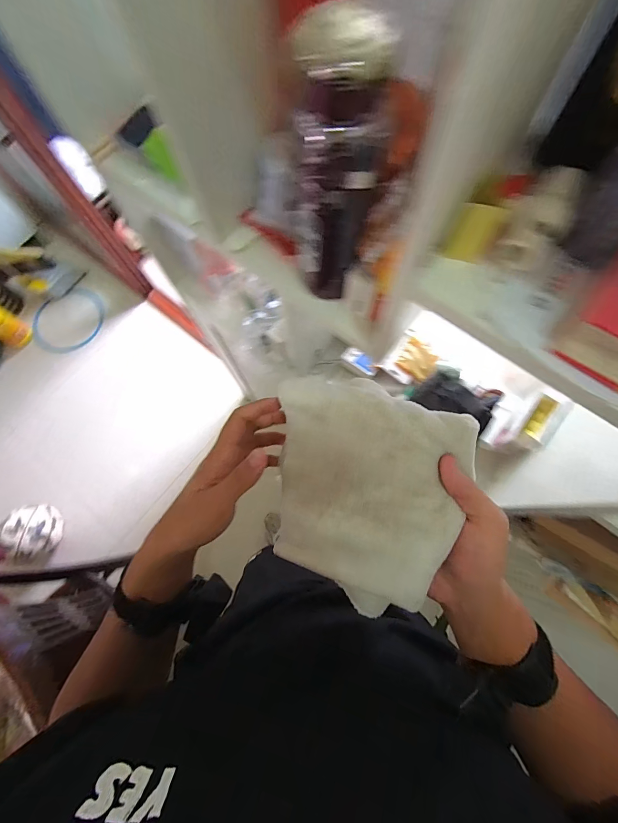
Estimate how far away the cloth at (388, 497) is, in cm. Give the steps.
Opposite edges: (367, 379), (367, 617)
Real size ≈ 20.6 cm
Size in the image = 617 - 379 = 238 px
Focal length ≈ 340 px
Depth = focal length × real size / size in the image = 340 × 20.6 / 238 = 29.4 cm
